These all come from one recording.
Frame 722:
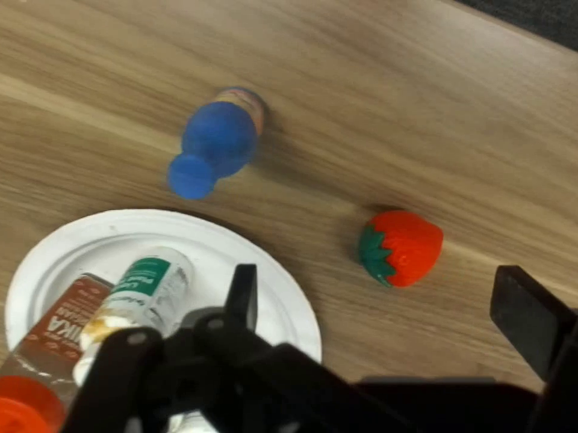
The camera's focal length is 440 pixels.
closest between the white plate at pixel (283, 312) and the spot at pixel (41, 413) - The spot at pixel (41, 413).
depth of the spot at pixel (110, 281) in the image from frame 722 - 30.6 centimetres.
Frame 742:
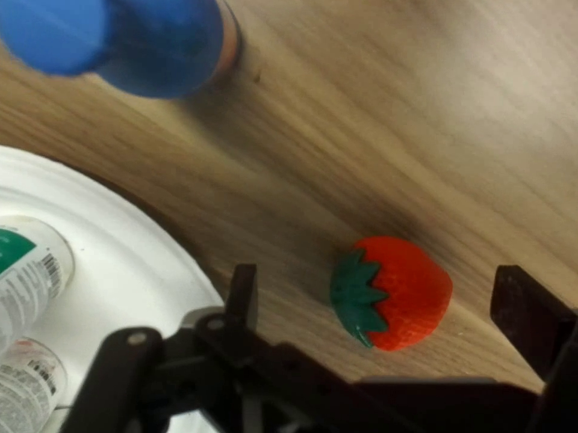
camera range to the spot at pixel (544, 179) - 18.5 centimetres.
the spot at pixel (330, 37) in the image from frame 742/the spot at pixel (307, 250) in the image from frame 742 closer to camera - The spot at pixel (330, 37) in the image from frame 742.
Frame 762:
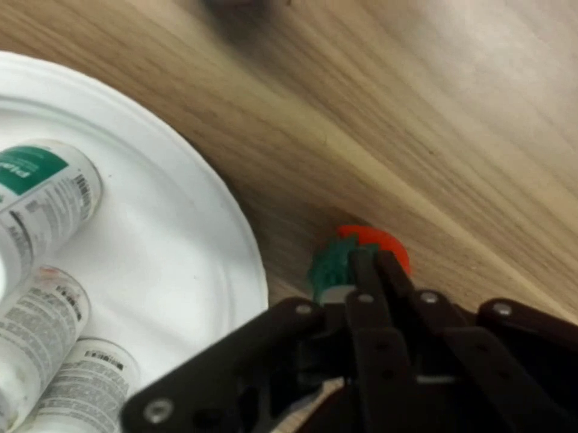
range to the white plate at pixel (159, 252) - 21.2 centimetres.
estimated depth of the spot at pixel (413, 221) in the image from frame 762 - 21.0 centimetres.
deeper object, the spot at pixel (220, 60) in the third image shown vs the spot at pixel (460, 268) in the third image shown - The spot at pixel (460, 268) in the third image shown.
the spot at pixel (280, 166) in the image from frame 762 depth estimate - 19.8 centimetres.
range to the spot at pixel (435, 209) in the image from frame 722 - 27.5 centimetres.
